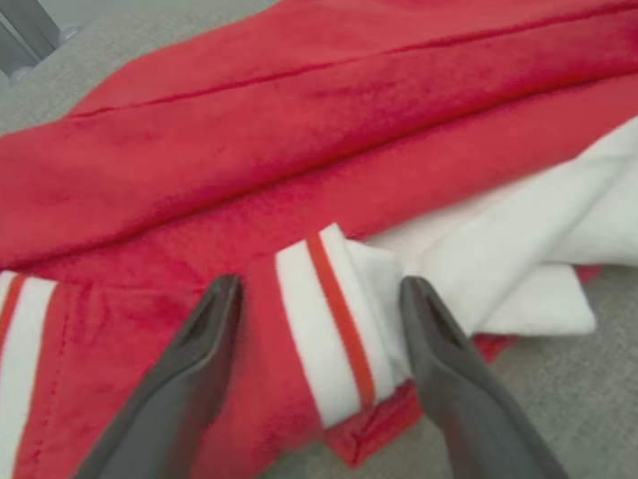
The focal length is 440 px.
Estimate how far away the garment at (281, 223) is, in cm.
12.3
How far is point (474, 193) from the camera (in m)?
0.111
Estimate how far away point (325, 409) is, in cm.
8.6
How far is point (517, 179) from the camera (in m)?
0.112
